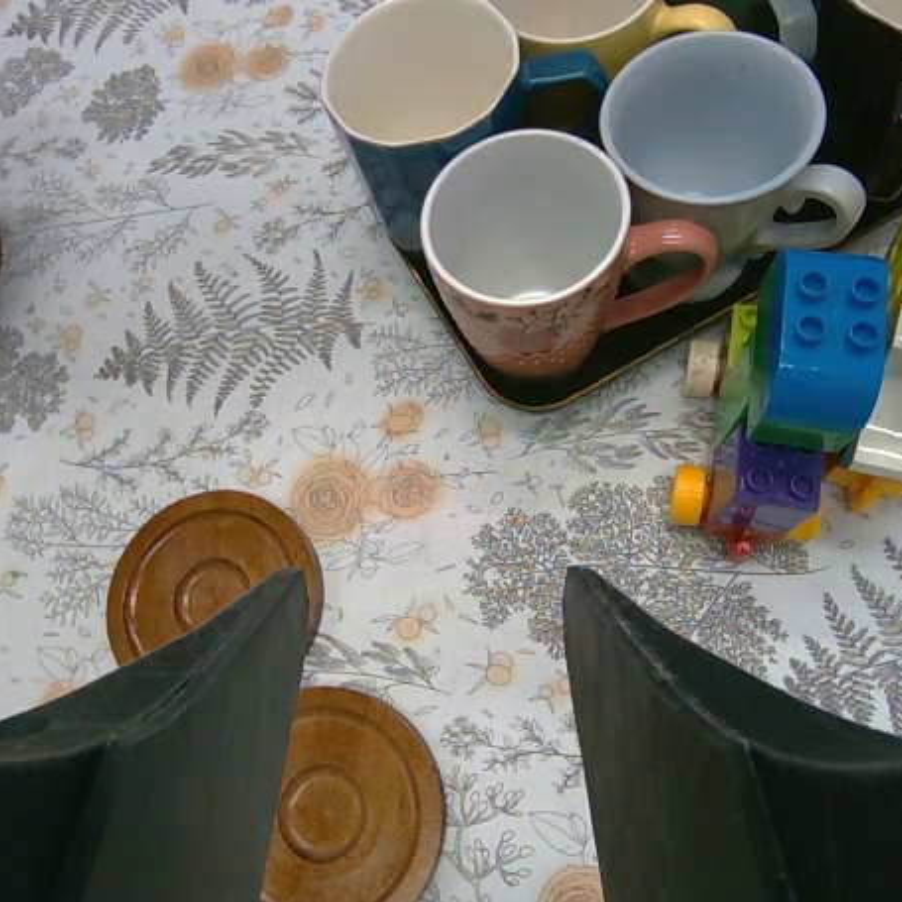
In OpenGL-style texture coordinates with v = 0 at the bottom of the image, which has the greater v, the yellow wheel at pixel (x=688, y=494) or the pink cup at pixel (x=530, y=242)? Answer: The pink cup
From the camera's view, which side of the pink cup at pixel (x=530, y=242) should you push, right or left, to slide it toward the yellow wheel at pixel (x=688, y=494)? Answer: Left
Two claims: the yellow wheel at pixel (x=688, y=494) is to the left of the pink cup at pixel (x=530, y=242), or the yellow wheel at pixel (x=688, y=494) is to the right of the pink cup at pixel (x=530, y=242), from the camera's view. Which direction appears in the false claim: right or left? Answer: Left
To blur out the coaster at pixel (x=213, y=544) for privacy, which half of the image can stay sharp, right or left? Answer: Right
